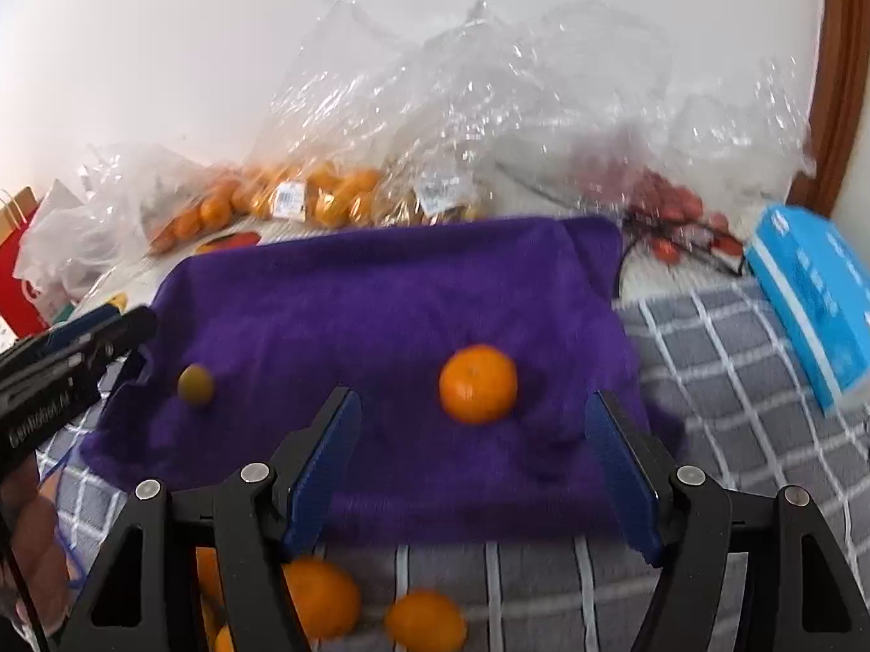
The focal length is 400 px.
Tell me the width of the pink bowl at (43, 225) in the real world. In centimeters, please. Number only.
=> not in the image
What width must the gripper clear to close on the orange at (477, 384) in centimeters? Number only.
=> 4.0
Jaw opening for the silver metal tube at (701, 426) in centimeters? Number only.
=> not in view
